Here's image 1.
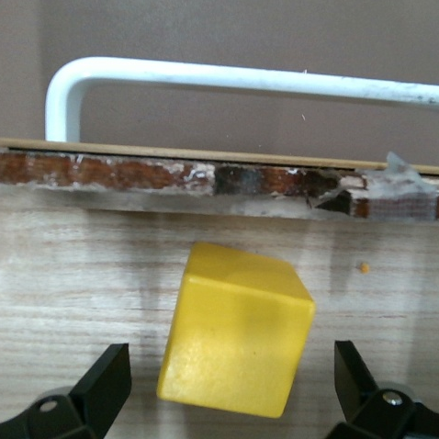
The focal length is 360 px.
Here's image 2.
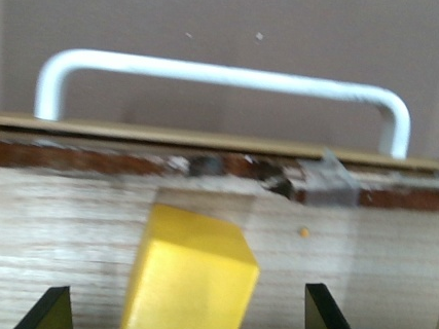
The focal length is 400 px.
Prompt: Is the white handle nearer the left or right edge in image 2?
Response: Right

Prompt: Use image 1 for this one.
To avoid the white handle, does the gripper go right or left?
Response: Right

